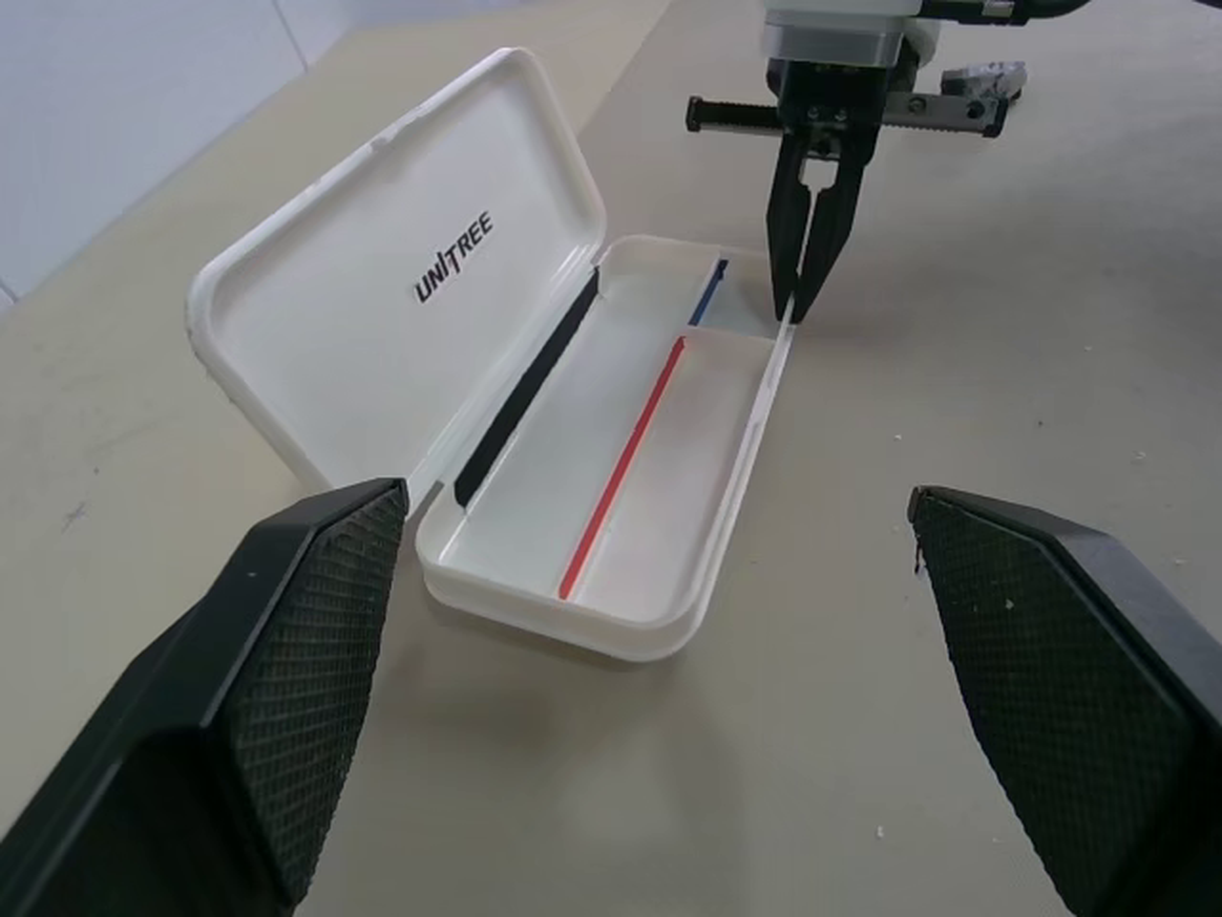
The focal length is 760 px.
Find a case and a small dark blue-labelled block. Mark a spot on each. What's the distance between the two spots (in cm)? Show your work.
Case: at (426, 325), depth: about 25.6 cm
Small dark blue-labelled block: at (235, 679), depth: about 5.9 cm
Offset across the image: about 7.1 cm
Depth offset = 25.6 - 5.9 = 19.7 cm
Straight-line distance = sqrt(offset across the image^2 + depth offset^2) = sqrt(7.1^2 + 19.7^2) = 20.9 cm
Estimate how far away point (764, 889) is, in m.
0.168
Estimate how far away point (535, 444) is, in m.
0.287
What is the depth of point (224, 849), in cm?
6.2
